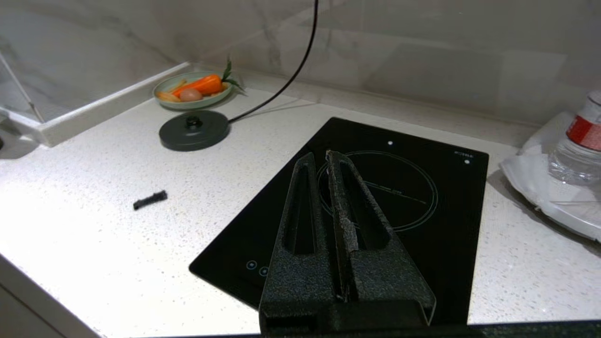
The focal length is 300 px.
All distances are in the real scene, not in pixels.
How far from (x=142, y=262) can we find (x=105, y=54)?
0.51m

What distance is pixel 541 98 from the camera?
0.51m

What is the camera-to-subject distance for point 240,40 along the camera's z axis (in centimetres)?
74.2

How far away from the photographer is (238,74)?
2.601 feet

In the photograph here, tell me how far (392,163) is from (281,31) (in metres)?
0.39

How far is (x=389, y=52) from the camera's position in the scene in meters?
0.59

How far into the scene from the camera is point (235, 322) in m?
0.33

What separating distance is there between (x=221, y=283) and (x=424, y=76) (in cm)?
50.8

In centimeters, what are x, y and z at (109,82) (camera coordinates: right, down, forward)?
(-43.4, -20.2, 67.9)

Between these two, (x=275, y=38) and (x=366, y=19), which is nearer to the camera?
(x=366, y=19)

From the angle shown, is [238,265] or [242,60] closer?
[238,265]

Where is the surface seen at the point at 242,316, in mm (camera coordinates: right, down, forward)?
(-64, 159, 331)

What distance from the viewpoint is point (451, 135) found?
58.3cm

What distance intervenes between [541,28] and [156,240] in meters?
0.65

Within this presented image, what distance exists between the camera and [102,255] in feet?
1.32

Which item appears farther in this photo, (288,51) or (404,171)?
(288,51)

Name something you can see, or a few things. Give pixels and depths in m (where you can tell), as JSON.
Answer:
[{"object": "red label", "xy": [583, 132], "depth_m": 0.400}, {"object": "black glass hob", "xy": [422, 225]}]

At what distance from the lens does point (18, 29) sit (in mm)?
521
